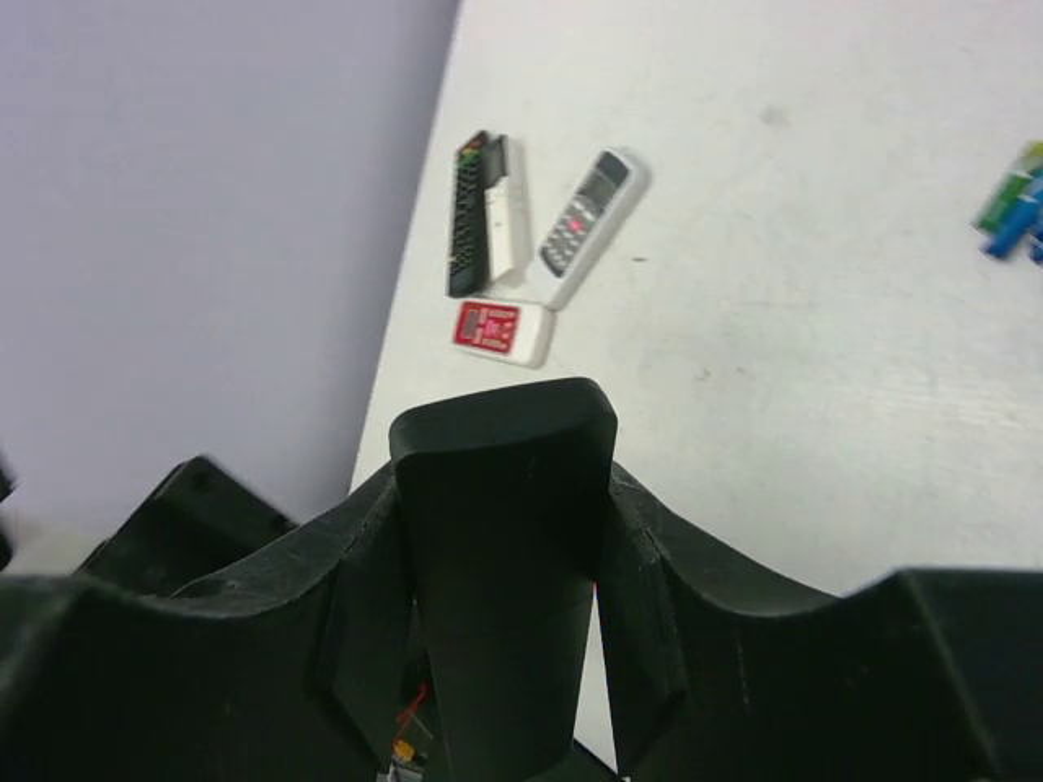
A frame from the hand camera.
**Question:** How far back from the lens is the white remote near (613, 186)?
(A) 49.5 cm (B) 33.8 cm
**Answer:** (A)

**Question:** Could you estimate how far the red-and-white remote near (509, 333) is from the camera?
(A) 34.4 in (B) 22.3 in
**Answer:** (B)

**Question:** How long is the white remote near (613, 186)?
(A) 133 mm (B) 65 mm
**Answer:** (A)

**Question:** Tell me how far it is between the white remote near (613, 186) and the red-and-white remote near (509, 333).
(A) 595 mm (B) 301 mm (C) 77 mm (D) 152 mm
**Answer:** (D)

